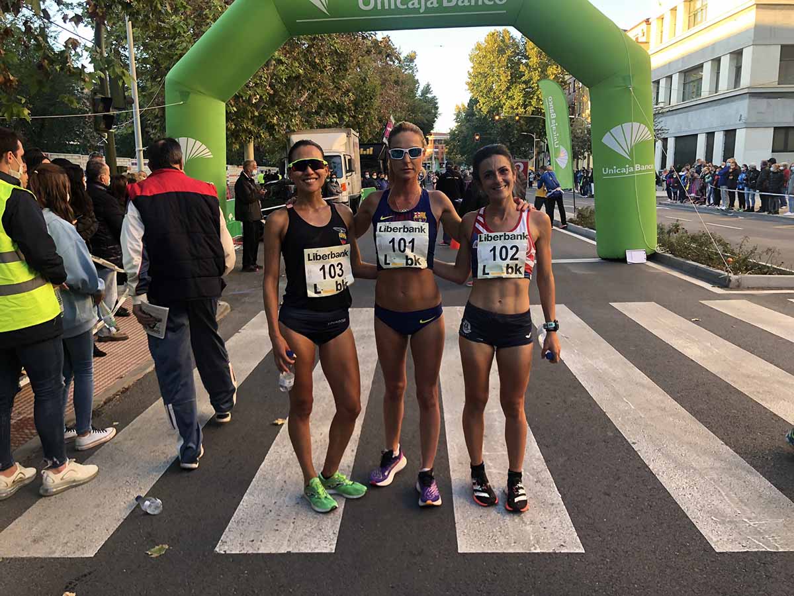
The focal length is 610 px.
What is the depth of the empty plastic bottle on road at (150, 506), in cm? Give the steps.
Endpoints: (135, 500), (163, 505)
Real size ≈ 16.3 cm
Apparent size = sqrt((163 - 135)^2 + (505 - 500)^2) = 28 px
Distance from the camera = focal length * real size / apparent size = 610 * 16.3 / 28 = 355.1 cm
